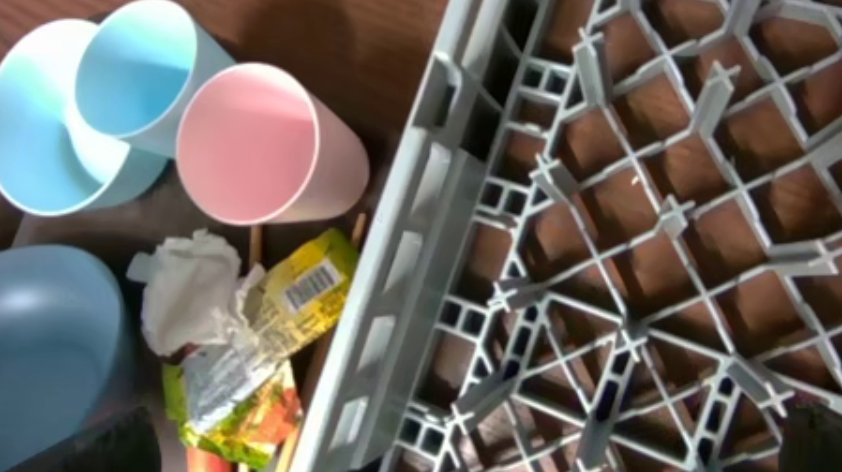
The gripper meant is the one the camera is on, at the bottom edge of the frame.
Left or right of the gripper: the pale pink cup located at x=272, y=158?
Left.
If the gripper moves 600 mm in the direction it points, is it still short of the pale pink cup located at x=272, y=158, or not? Yes or no?
No.
